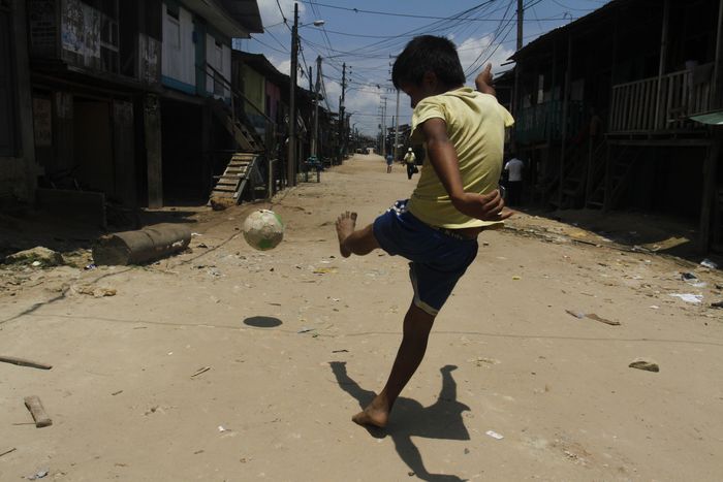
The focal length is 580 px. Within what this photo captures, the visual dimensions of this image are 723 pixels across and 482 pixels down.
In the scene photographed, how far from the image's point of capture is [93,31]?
10.5m

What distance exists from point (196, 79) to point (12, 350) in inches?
595

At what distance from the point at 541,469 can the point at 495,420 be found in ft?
1.64

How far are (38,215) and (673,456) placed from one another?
374 inches

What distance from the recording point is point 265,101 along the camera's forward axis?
94.9 feet

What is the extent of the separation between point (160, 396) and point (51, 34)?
8.40 metres

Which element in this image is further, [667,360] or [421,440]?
[667,360]

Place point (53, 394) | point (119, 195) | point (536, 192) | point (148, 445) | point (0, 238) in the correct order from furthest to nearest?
point (536, 192) > point (119, 195) > point (0, 238) > point (53, 394) > point (148, 445)

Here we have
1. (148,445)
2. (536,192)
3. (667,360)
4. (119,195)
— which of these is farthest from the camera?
(536,192)

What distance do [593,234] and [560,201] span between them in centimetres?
446

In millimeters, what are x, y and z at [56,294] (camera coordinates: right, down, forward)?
(-2801, 493, 5309)

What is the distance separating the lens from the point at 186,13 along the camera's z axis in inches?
651

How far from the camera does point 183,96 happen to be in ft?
54.2

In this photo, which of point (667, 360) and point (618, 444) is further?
point (667, 360)

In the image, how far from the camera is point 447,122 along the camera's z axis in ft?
8.30

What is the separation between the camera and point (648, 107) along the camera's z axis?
469 inches

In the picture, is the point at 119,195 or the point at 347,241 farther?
the point at 119,195

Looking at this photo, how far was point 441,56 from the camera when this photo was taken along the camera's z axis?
2.73m

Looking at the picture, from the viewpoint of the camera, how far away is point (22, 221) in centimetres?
869

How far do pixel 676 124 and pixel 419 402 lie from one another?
9.64 metres

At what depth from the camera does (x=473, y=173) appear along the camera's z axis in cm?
261

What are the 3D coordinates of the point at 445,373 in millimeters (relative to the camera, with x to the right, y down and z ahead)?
(554, 870, 3807)

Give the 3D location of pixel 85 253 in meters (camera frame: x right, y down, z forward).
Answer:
(-3.64, 0.16, 7.62)
